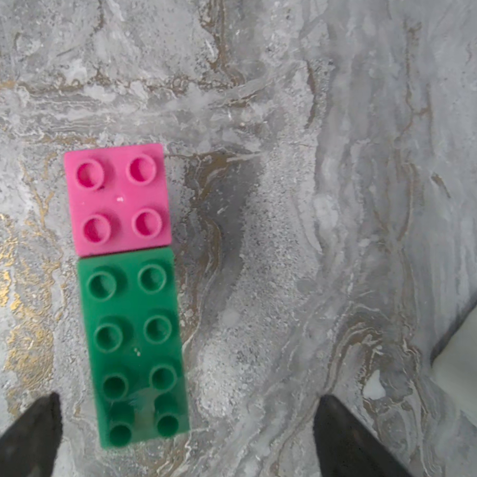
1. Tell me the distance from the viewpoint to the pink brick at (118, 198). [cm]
The depth is 11.3 cm.
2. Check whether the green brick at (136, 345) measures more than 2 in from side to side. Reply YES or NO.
NO
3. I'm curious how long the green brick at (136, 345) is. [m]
Roughly 0.063 m at its longest.
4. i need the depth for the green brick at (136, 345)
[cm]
11.7 cm, roughly.
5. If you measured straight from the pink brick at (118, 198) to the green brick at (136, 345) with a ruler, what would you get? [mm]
approx 46 mm
